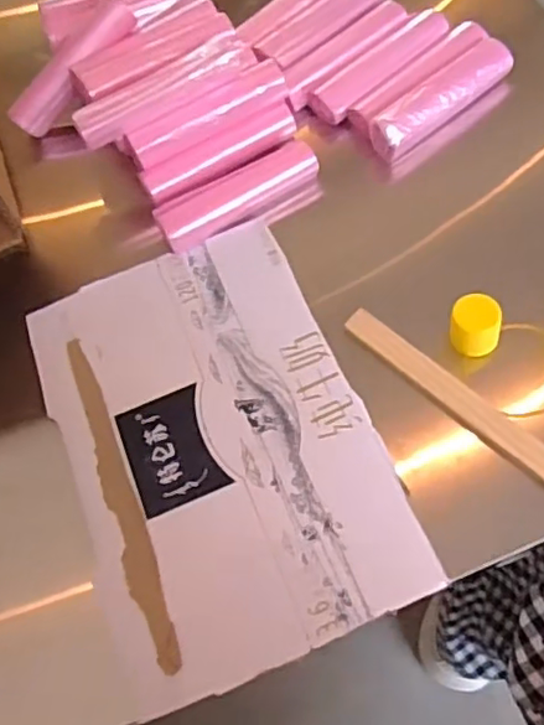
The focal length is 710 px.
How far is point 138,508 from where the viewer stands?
427mm

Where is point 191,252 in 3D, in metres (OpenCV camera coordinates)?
(-0.057, -0.078, 0.501)

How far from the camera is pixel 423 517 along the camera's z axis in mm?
598

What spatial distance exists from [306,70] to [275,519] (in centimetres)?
34.5

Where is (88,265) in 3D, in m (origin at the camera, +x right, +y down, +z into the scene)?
(-0.146, -0.077, 0.563)

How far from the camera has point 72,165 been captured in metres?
0.57

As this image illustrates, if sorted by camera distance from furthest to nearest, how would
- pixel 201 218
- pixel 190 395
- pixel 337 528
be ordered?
1. pixel 201 218
2. pixel 190 395
3. pixel 337 528

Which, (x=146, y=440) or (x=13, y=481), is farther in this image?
(x=13, y=481)

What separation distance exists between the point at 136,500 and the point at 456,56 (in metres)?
0.40

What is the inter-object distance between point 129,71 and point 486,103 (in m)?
0.27

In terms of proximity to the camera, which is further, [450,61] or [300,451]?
[450,61]

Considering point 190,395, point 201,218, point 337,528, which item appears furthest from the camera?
point 201,218

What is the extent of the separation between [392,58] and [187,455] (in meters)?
0.34

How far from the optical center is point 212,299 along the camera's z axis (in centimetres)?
48.8

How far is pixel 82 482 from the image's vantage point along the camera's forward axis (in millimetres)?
439

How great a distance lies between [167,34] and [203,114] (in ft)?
0.28

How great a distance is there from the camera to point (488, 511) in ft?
1.95

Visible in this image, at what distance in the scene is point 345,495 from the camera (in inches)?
16.46

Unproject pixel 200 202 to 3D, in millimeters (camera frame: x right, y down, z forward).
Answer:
(-52, -115, 507)

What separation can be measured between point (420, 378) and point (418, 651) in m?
0.48

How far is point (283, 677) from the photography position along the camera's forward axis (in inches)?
32.15

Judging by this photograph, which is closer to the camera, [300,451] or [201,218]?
[300,451]

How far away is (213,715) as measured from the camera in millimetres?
811
